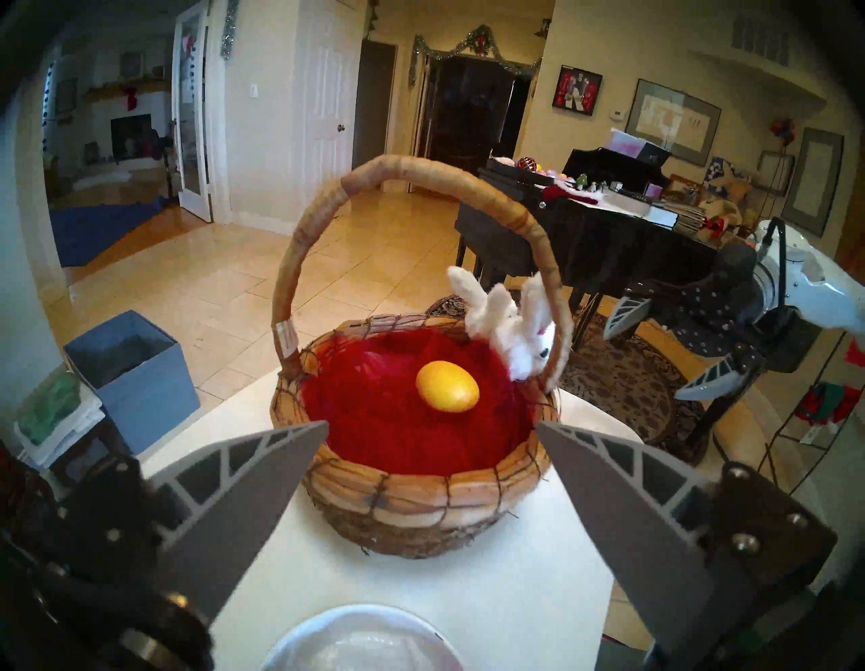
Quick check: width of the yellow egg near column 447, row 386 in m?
0.054
